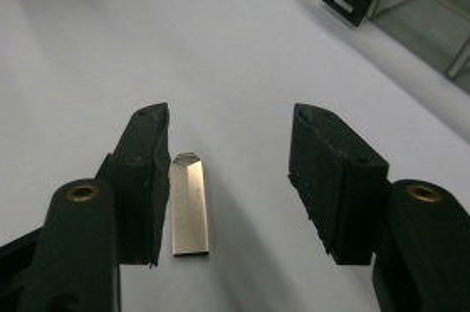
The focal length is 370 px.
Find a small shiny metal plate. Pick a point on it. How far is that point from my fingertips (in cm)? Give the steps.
Where the fingertips would meet: at (228, 131), depth ≈ 11.2 cm
Small shiny metal plate: at (190, 240), depth ≈ 12.5 cm
Forward = object depth − fingertip depth = 12.5 − 11.2 = 1.3 cm
Right of the fingertips ≈ -1.2 cm
Down from the fingertips ≈ 3.8 cm
Straight-line distance = √(forward² + right² + down²) = √(1.3² + (-1.2)² + 3.8²) = 4.2 cm
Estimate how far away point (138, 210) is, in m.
0.07
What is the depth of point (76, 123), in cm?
16.2
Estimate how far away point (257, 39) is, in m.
0.19
